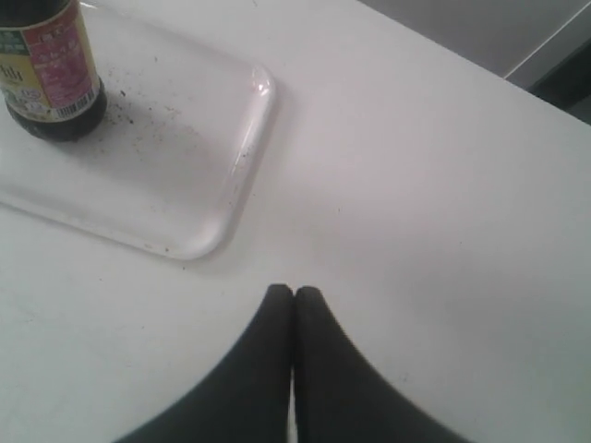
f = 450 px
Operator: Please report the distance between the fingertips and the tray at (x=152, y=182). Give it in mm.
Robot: Around 262 millimetres to the tray at (x=152, y=182).
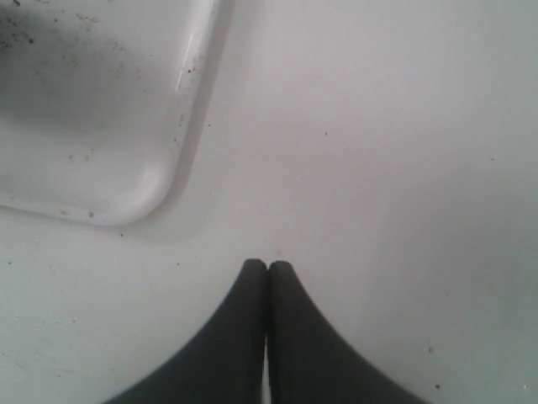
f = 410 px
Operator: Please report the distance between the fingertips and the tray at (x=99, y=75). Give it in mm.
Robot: Around 187 millimetres to the tray at (x=99, y=75).
